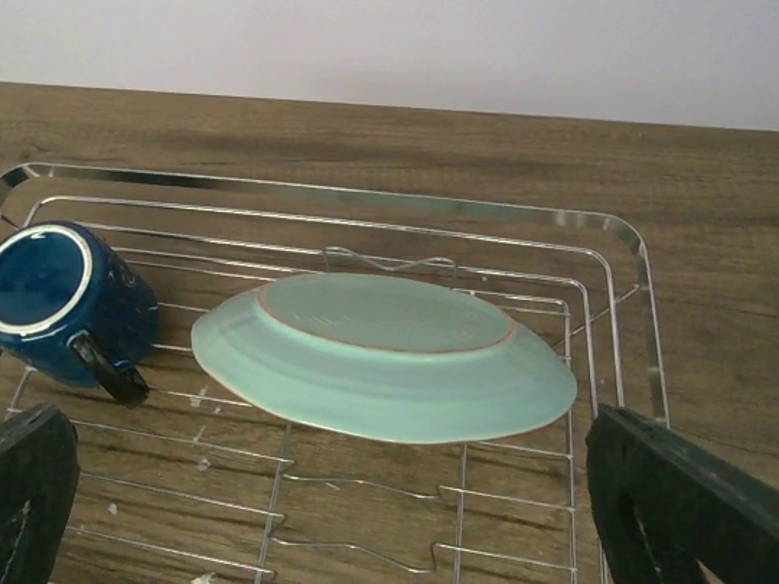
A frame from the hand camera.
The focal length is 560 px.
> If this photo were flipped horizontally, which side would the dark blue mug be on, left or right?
right
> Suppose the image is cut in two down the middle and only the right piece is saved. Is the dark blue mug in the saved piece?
no
